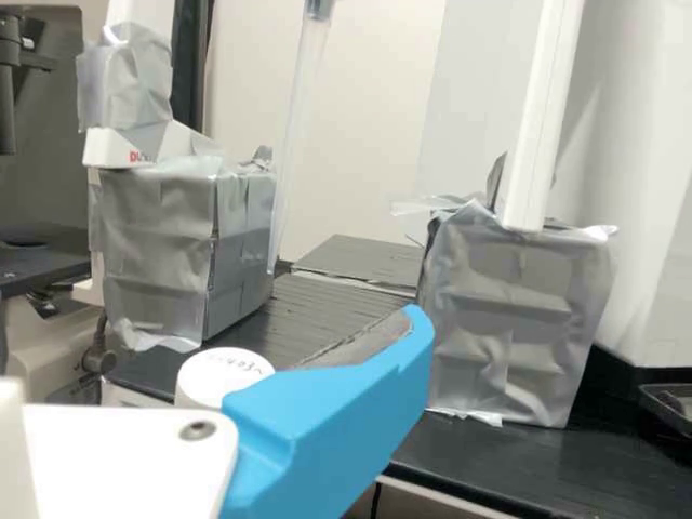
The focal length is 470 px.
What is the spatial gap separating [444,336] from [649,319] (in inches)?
4.35

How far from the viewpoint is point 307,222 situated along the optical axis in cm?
127.5

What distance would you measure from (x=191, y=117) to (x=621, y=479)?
4.215 ft

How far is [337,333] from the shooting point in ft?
1.217

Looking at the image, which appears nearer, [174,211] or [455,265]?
[455,265]

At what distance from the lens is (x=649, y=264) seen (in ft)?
0.851

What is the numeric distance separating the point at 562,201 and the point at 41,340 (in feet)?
1.343

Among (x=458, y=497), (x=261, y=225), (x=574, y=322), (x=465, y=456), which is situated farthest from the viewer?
(x=261, y=225)

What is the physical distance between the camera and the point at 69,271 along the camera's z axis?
38.2cm

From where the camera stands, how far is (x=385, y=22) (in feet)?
3.684

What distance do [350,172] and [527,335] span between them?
99.4 cm

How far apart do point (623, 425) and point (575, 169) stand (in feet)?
0.536

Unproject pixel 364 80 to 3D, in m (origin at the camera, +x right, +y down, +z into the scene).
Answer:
(0.036, -0.439, 1.160)

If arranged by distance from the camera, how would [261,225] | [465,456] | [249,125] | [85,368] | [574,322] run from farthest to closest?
[249,125] > [85,368] > [261,225] > [574,322] > [465,456]

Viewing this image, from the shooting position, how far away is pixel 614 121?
0.288 metres

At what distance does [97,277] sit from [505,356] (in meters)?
0.298

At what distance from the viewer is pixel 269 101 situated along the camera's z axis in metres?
1.265

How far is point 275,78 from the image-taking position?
49.11 inches

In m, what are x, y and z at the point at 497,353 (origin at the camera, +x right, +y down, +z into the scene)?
(0.083, 0.053, 0.265)

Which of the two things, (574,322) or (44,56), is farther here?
(44,56)

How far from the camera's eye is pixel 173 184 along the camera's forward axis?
0.306 metres

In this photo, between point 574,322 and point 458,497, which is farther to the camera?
point 574,322

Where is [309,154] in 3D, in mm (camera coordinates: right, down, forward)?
(-106, -276, 1233)
